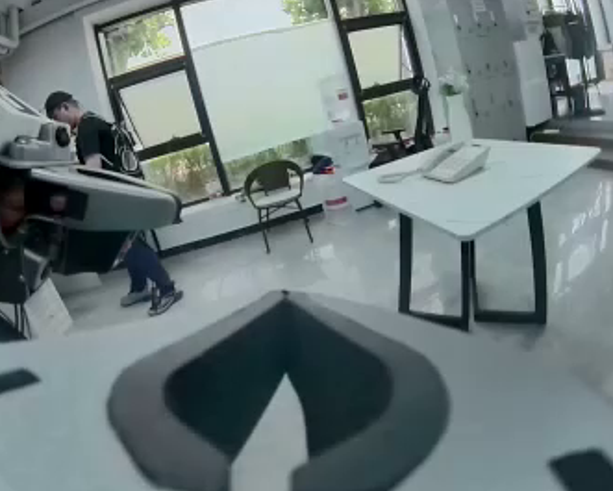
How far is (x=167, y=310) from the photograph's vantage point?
6.533 feet

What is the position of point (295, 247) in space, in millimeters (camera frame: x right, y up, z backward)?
(-94, -18, -2423)

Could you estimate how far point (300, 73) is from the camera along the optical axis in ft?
8.535

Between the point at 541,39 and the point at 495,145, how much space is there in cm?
407.7

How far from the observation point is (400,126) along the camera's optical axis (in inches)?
122.92

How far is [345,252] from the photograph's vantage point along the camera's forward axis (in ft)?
6.991

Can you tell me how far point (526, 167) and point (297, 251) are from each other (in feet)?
5.971

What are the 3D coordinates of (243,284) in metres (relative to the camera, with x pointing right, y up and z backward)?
(-0.460, -0.296, -2.107)

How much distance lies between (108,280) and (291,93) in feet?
8.930

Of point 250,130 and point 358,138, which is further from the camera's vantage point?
point 250,130

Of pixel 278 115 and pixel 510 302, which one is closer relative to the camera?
pixel 510 302

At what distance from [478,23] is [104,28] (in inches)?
160.79

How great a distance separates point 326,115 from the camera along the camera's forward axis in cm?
243.6

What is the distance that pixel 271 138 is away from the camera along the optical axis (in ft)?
9.279

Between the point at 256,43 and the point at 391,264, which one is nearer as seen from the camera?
the point at 391,264

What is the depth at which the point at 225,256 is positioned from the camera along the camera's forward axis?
8.474 feet

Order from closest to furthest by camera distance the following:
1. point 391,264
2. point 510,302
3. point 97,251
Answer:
point 97,251 < point 510,302 < point 391,264

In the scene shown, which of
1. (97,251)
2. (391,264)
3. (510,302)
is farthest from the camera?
(391,264)

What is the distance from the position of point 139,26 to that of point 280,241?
271.3 centimetres

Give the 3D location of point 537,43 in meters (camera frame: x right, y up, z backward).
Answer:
(2.956, 2.230, -2.279)

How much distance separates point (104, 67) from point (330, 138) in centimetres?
249.7

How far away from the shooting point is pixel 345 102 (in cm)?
233.1

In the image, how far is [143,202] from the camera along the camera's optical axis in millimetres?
169
